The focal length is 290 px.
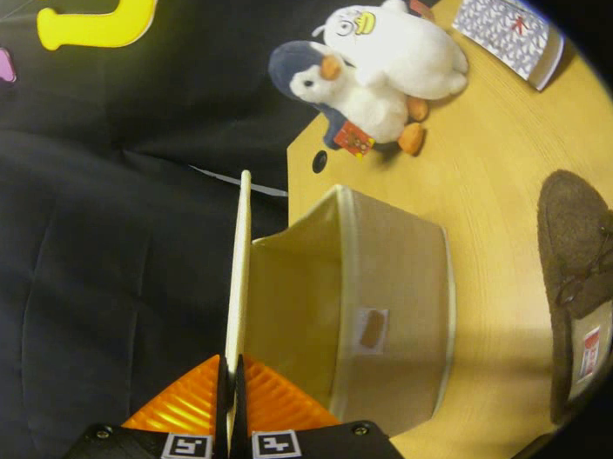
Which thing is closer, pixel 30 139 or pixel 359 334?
pixel 359 334

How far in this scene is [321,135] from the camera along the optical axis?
0.645 metres

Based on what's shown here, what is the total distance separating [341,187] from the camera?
22.9cm

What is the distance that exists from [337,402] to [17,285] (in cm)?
97.3

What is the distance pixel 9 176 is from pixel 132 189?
0.520 meters

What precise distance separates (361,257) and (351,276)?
0.019m

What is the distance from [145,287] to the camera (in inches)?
29.88

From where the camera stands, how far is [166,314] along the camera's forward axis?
76.5cm

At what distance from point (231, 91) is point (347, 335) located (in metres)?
0.663

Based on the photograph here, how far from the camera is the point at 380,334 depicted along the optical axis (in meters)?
0.198

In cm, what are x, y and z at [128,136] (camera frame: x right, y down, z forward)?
(-55.2, -36.3, 75.2)

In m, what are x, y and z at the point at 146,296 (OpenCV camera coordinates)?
(-0.480, 0.236, 0.751)

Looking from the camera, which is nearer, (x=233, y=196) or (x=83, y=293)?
(x=83, y=293)

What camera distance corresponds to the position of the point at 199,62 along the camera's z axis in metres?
0.495

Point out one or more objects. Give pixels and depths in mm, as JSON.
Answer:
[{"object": "small square black-and-white marker", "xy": [186, 448], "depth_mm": 51}]

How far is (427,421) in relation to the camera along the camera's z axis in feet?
0.764

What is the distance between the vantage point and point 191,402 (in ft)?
0.269

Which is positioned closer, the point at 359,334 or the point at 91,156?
the point at 359,334
